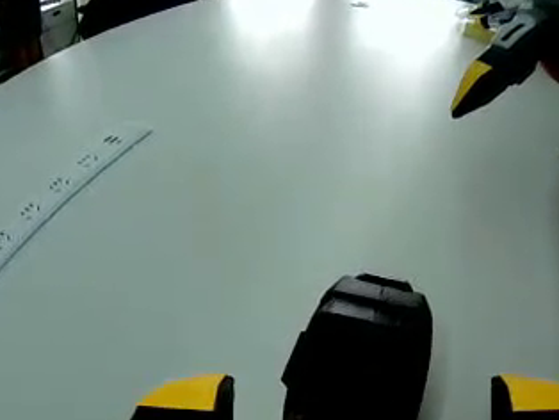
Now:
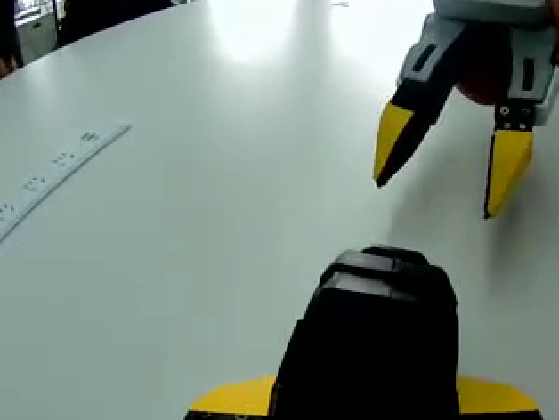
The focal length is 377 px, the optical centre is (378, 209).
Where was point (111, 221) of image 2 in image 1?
[137, 225]
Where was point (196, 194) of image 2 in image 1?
[219, 202]
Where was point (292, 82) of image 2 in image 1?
[312, 89]
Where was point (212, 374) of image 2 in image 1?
[233, 372]
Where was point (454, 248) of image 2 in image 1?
[457, 263]
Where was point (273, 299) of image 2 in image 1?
[289, 306]
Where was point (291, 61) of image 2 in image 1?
[310, 66]
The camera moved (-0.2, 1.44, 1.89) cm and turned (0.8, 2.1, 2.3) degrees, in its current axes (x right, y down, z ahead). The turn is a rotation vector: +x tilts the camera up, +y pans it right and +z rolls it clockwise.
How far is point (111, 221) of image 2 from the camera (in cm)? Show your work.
Match in image 1: (137, 225)
Lens distortion: too large to triangulate
Depth ~ 21.7 cm
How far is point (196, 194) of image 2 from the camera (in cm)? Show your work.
Match in image 1: (219, 202)
Lens distortion: too large to triangulate
Depth ~ 25.1 cm
